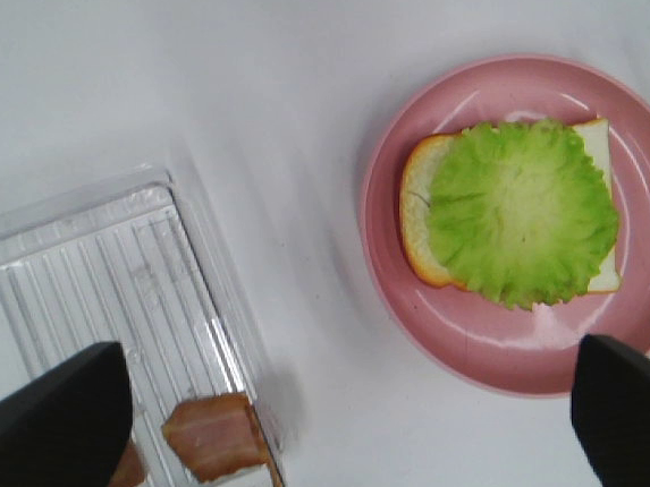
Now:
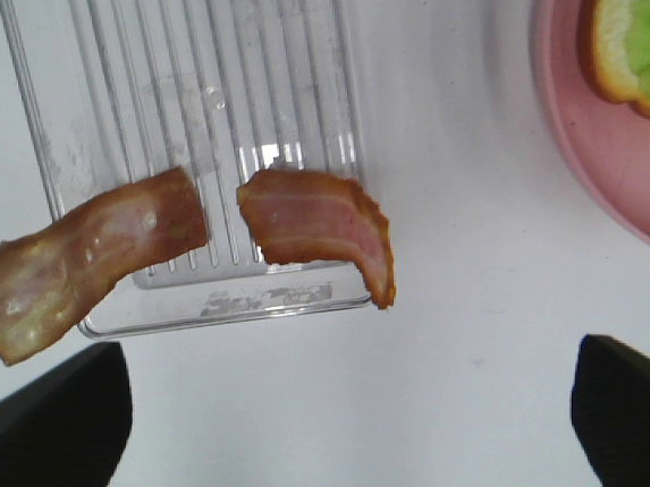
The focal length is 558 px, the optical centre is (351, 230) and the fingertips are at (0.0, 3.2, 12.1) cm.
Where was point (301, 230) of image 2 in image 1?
[222, 447]
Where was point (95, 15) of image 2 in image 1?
[27, 316]
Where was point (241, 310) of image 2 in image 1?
out of view
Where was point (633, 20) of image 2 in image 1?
[430, 230]
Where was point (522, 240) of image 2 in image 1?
[407, 406]
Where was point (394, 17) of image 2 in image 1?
[261, 260]
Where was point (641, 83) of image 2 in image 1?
[449, 271]
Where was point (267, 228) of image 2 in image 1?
[193, 452]
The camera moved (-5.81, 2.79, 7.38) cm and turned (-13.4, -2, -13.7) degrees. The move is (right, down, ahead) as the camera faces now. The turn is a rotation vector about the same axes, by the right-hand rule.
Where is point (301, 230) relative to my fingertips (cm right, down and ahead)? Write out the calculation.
In image 1: (222, 447)
Lens distortion: small
With the camera's turn undone = (222, 447) rotated by (13.4, 2, 13.7) degrees = (219, 275)
Parallax in x = 219 - 301 = -82 px
Pixels from centre = 219 - 351 = -132 px
Depth = (focal length * move right - pixels from centre * move ahead) / parallax = (558 * (-5.81) - (-132) * 7.38) / (-82) = (-3241.98 - (-974.16)) / (-82) = -2267.82 / (-82) = 27.7 cm
Right of the camera = (x - centre x) * depth / focal length = (301 - 351) * 27.7 / 558 = -2.5 cm
Down from the camera = (y - centre y) * depth / focal length = (230 - 230) * 27.7 / 558 = 0.0 cm
Offset = (right, down, depth) - fingertips = (-2.5, 0.0, 27.7) - (0.0, 3.2, 12.1) = (-2.5, -3.2, 15.6) cm
Between the fingers? no
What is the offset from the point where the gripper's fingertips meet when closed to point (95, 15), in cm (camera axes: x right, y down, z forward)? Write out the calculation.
In image 1: (27, 316)
Lens distortion: small
With the camera's turn undone = (27, 316) rotated by (13.4, 2, 13.7) degrees = (55, 110)
Parallax in y = 110 - 15 = 95 px
Pixels from centre = 110 - 230 = -120 px
Depth = (focal length * move down - pixels from centre * move ahead) / parallax = (558 * 2.79 - (-120) * 7.38) / 95 = (1556.82 - (-885.6)) / 95 = 2442.42 / 95 = 25.7 cm
Right of the camera = (x - centre x) * depth / focal length = (95 - 351) * 25.7 / 558 = -11.8 cm
Down from the camera = (y - centre y) * depth / focal length = (15 - 230) * 25.7 / 558 = -9.9 cm
Offset = (right, down, depth) - fingertips = (-11.8, -9.9, 25.7) - (0.0, 3.2, 12.1) = (-11.8, -13.1, 13.6) cm
Between the fingers? no
